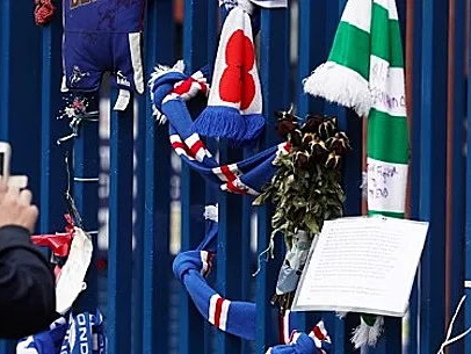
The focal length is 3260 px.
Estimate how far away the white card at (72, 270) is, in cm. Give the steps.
Endpoints: (80, 227), (63, 315)
Actual span ≈ 24.4 cm
Apparent span = √((80 − 63)² + (315 − 227)²) = 90 px
Distance from the camera = focal length × actual span / apparent span = 3260 × 24.4 / 90 = 883.8 cm
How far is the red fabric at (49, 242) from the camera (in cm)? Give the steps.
Endpoints: (31, 239), (72, 239)
Actual span ≈ 11.2 cm
Apparent span = 72 − 31 = 41 px
Distance from the camera = focal length × actual span / apparent span = 3260 × 11.2 / 41 = 890.5 cm
